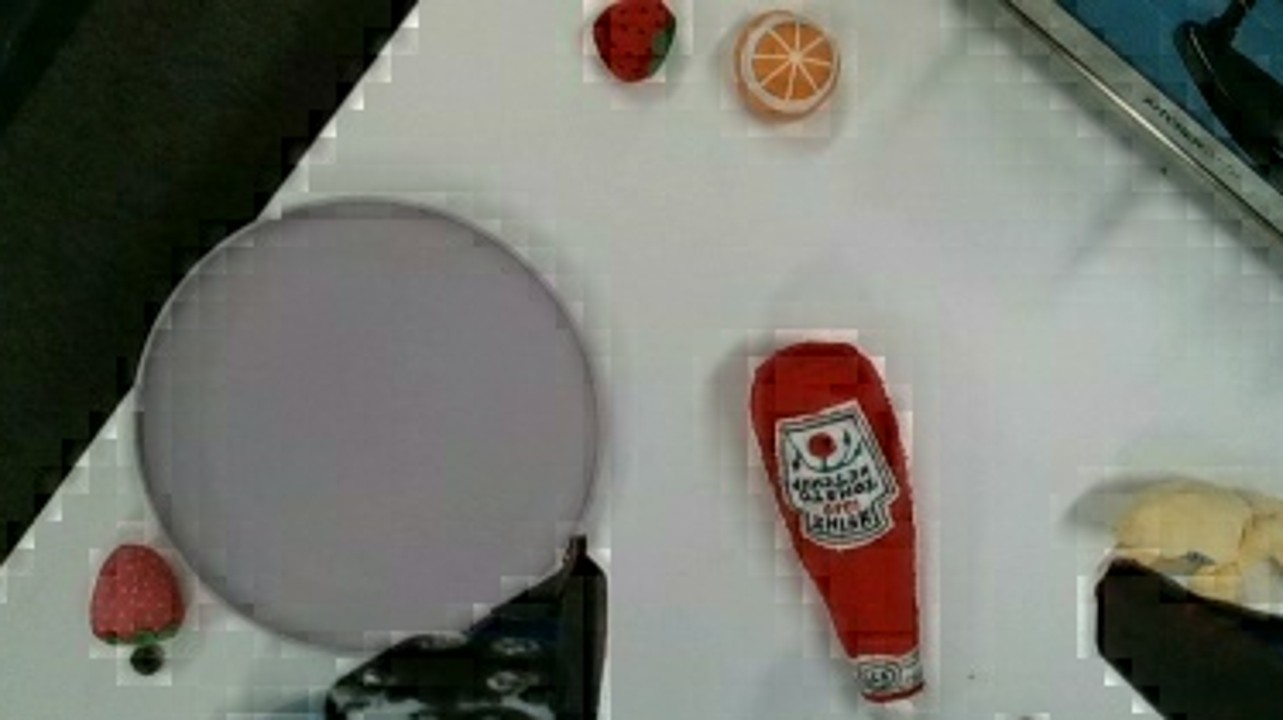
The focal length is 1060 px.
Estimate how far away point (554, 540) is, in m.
0.518
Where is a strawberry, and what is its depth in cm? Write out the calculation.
Location: (138, 594)
Endpoints: (137, 546), (137, 639)
Span in pixels = 639 - 546 = 93 px
Real span: about 4.5 cm
Distance = focal length * real span / span in pixels = 1060 * 4.5 / 93 = 51.3 cm
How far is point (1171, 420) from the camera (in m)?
0.517
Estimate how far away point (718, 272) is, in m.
0.525
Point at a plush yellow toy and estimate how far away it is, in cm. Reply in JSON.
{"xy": [1209, 529], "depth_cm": 49.5}
